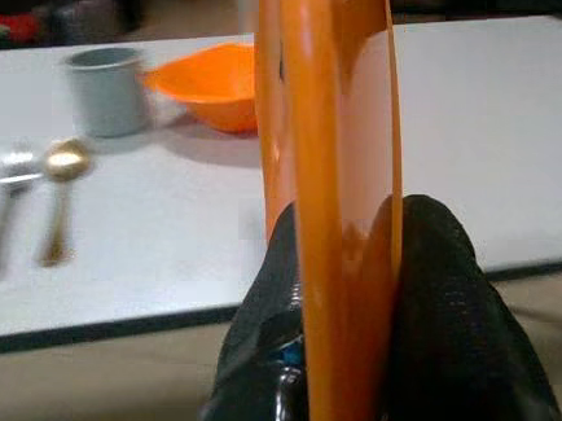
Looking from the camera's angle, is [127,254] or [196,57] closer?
[127,254]

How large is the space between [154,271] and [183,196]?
93 mm

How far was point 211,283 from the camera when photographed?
0.334 meters

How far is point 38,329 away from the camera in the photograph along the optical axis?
0.309 meters

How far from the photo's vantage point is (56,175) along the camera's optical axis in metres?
0.454

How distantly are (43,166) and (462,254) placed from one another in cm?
45.6

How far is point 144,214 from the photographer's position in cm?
40.7

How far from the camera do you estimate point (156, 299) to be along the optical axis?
1.061 ft

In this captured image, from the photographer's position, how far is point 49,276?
13.76 inches

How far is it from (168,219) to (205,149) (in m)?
0.117

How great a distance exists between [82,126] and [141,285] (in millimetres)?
265

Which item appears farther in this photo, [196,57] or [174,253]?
[196,57]

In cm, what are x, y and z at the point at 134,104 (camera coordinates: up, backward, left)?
(10.6, -53.1, 14.6)

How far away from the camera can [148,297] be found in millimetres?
326

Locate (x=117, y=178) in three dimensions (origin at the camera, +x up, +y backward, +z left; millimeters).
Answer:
(28, -460, 139)

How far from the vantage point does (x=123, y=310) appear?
31.8cm

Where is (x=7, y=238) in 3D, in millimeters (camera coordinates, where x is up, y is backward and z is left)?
(-19, -388, 192)

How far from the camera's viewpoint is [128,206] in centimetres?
41.9

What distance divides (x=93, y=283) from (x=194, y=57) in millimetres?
339

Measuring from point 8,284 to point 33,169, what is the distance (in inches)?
6.41
